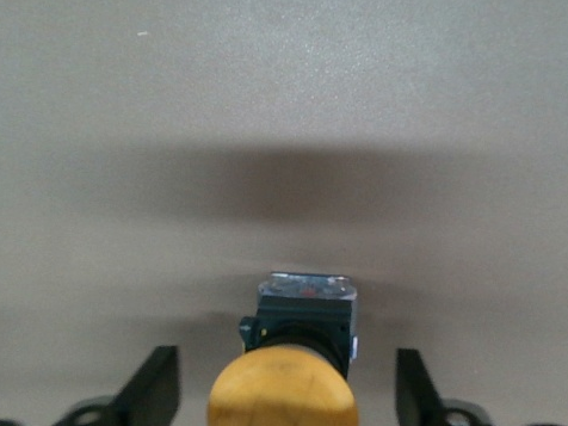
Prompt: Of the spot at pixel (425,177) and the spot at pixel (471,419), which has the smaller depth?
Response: The spot at pixel (471,419) is nearer the lens.

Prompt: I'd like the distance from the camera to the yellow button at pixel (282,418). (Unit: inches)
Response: The yellow button at pixel (282,418) sits about 4.5 inches away.

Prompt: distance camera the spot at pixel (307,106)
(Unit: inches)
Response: Depth: 6.9 inches.

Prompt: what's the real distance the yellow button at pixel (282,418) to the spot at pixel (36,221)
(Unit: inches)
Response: Looks like 5.4 inches.

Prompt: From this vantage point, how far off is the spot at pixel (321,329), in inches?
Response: Somewhere near 5.9 inches.

